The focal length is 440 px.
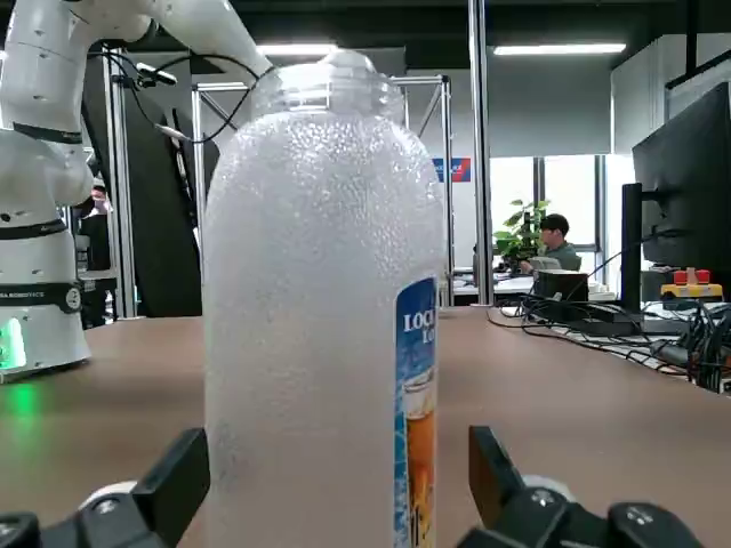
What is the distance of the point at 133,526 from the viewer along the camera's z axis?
0.284 ft

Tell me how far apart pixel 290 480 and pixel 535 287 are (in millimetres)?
1248

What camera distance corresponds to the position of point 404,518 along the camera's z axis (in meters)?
0.146

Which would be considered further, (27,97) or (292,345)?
(27,97)

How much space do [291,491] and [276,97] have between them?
4.89 inches

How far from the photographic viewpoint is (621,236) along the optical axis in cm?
103.7

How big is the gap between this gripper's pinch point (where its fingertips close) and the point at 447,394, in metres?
0.435

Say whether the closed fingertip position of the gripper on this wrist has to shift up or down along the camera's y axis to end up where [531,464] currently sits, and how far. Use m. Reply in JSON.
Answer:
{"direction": "down", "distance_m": 0.106}

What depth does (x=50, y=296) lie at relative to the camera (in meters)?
0.707

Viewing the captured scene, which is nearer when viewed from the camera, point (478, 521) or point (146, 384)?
point (478, 521)

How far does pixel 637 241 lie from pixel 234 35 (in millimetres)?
947

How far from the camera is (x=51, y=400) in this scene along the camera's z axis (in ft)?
1.917

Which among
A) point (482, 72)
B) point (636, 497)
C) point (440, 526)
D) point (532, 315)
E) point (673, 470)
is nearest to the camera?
point (440, 526)

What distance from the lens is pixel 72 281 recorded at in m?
0.739

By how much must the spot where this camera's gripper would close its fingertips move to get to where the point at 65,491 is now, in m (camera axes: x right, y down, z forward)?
(-0.232, 0.118, 0.195)

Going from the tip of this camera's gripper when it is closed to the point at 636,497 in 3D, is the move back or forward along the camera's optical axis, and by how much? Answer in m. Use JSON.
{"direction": "forward", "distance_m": 0.164}

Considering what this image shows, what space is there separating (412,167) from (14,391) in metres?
0.742

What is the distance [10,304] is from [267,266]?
75.8 cm

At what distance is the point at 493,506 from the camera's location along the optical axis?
0.363 feet

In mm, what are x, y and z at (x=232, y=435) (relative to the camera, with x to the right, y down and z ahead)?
(-43, 51, 139)

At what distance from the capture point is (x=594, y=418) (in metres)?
0.473

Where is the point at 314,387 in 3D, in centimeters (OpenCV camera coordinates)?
(-1.6, 3.4, 13.5)

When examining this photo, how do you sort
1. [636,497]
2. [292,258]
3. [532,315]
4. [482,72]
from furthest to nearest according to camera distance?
[482,72] > [532,315] > [636,497] > [292,258]

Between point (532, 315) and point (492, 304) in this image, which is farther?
point (492, 304)

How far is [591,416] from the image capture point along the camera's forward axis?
47.6 centimetres

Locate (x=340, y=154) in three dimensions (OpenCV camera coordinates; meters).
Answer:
(-0.008, -0.037, 0.135)

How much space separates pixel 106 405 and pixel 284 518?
20.74 inches
